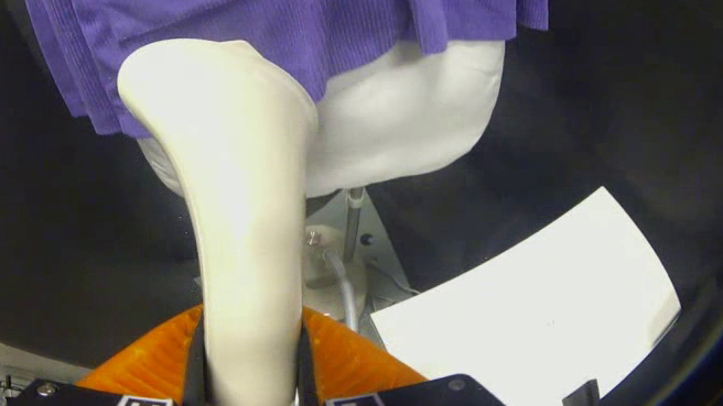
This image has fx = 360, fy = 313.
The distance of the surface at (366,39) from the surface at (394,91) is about 6.3 centimetres.
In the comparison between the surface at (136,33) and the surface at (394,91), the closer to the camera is the surface at (136,33).
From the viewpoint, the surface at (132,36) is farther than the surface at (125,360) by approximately 7.3 centimetres.
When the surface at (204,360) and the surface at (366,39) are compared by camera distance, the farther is the surface at (366,39).
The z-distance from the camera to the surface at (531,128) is 73.4 centimetres.
